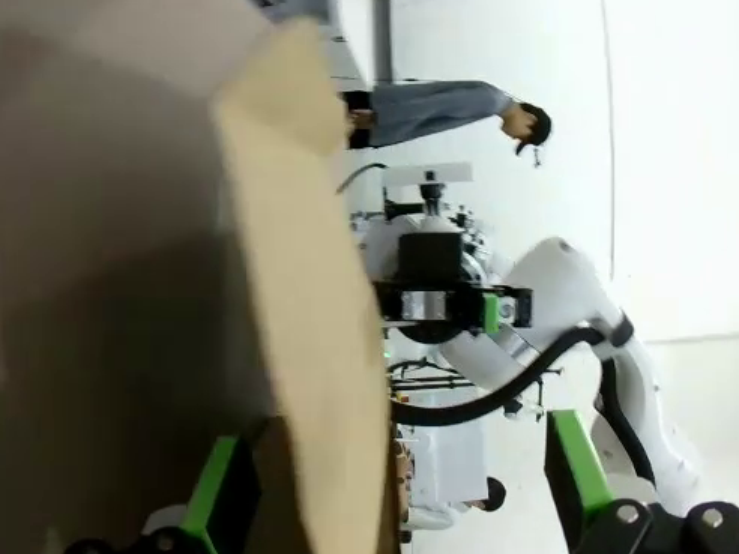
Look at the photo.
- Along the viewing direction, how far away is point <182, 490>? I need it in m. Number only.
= 0.217
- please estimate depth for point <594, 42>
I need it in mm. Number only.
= 3632
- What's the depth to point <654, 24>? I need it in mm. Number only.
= 3552
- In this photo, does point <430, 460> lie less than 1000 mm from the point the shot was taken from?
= No
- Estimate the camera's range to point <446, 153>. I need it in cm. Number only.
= 392.6
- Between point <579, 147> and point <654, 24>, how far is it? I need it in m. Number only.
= 1.231
